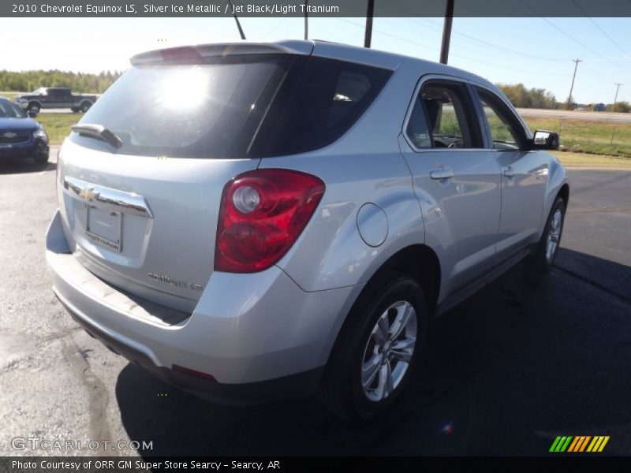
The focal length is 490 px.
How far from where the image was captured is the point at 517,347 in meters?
3.37

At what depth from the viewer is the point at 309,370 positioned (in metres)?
2.06

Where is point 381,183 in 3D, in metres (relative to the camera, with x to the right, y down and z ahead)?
(0.30, -0.25, 2.26)

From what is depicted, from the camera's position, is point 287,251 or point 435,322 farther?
point 435,322

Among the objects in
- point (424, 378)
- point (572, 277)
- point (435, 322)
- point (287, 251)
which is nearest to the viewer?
point (287, 251)

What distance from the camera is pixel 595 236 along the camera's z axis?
6.61 m

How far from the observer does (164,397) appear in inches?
106

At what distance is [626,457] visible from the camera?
231cm

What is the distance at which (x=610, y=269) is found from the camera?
5.16 m

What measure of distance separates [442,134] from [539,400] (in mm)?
1733

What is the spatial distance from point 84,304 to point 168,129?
0.92 m

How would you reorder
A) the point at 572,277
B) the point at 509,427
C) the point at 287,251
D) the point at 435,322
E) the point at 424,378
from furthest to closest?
1. the point at 572,277
2. the point at 435,322
3. the point at 424,378
4. the point at 509,427
5. the point at 287,251

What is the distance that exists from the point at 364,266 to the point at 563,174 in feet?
11.5

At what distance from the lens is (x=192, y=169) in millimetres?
1949

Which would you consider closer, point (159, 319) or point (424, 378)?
point (159, 319)

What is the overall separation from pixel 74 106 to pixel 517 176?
140 feet

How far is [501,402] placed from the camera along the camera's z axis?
2707 mm

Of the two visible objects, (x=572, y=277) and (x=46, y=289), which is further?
(x=572, y=277)

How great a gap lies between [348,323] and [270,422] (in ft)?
2.47

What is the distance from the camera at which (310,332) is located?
1986mm

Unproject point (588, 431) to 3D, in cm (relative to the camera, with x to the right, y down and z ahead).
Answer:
(138, 99, 249)

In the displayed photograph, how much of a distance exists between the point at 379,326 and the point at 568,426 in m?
1.12

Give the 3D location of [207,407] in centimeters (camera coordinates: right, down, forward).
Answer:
(-58, 92, 262)
